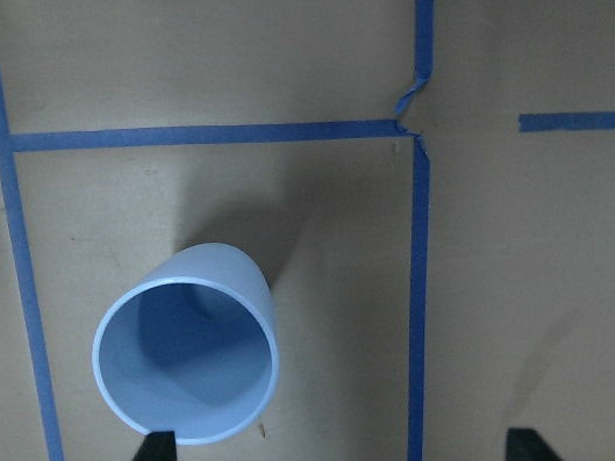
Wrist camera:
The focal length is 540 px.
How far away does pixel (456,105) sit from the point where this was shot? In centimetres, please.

30.6 cm.

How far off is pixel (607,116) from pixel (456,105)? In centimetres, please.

8.8 cm.

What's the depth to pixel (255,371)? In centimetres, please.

27.5 cm.

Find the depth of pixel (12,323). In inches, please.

13.1 in.

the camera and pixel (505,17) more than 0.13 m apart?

Yes.

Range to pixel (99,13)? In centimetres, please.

29.0 cm.

